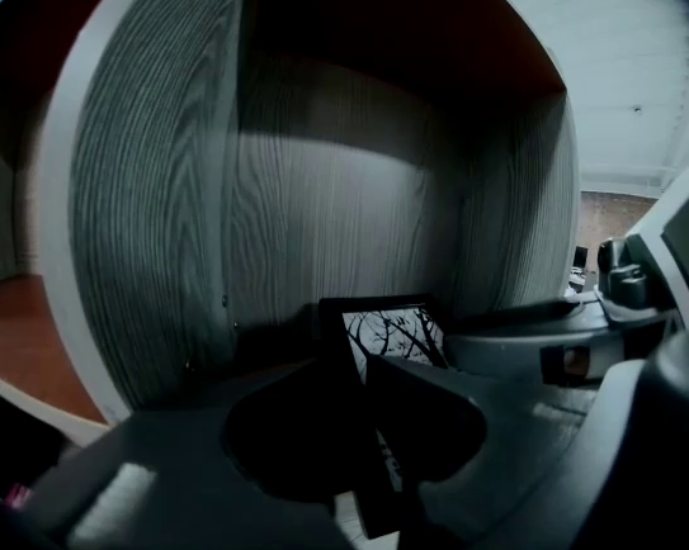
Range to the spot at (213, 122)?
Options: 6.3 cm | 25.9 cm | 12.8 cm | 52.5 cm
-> 6.3 cm
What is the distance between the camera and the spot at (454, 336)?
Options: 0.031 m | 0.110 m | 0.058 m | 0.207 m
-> 0.110 m
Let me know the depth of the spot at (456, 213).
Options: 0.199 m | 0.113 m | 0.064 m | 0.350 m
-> 0.199 m
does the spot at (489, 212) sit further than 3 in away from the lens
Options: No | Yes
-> Yes
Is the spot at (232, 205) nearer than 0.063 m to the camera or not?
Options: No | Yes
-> No
